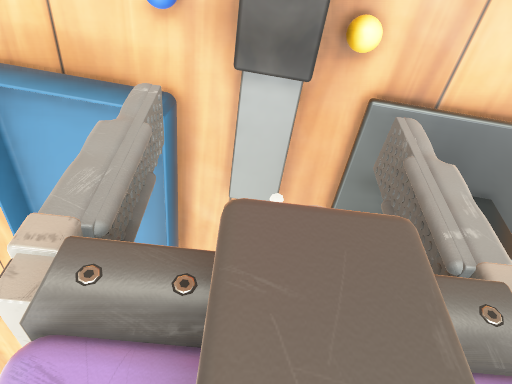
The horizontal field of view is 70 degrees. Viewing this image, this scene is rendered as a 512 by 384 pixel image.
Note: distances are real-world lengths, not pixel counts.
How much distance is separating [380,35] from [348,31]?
19mm

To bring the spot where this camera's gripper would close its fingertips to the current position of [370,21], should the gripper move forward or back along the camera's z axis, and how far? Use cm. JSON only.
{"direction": "forward", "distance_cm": 6.2}

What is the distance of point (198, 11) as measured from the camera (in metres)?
0.241

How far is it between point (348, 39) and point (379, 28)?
19 millimetres

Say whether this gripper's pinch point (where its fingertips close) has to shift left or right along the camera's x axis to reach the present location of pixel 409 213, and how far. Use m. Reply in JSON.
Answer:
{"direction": "right", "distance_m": 0.045}

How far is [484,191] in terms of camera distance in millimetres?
288

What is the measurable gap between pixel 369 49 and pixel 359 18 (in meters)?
0.019

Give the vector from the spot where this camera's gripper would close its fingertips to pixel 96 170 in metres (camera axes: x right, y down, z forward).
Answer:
(-0.053, 0.021, -0.054)

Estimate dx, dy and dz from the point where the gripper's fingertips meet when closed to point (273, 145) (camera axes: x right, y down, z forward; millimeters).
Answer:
(6, -10, 132)

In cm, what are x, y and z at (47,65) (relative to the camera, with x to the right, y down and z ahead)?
(-16.0, -9.7, 27.8)

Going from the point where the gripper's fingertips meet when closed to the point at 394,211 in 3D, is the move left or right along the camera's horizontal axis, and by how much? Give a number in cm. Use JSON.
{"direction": "right", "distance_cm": 4.5}

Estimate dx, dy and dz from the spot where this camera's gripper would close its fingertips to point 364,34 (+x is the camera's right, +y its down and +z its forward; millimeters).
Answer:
(57, -68, 62)

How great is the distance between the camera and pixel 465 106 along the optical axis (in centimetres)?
26.0

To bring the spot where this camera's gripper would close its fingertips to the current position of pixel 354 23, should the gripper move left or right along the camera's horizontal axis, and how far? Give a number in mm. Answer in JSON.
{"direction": "right", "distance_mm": 52}

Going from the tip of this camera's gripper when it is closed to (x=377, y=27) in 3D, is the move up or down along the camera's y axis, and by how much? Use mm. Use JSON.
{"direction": "up", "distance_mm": 72}

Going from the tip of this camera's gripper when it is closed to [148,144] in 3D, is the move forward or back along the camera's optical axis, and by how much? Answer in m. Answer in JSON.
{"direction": "back", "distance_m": 0.025}

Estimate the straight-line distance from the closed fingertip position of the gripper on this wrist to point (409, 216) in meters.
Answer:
0.064

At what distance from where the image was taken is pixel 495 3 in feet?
0.715

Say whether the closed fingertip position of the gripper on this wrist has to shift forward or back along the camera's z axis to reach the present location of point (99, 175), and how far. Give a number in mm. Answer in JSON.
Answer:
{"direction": "back", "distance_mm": 55}

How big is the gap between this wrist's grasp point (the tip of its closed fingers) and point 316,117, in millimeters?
133
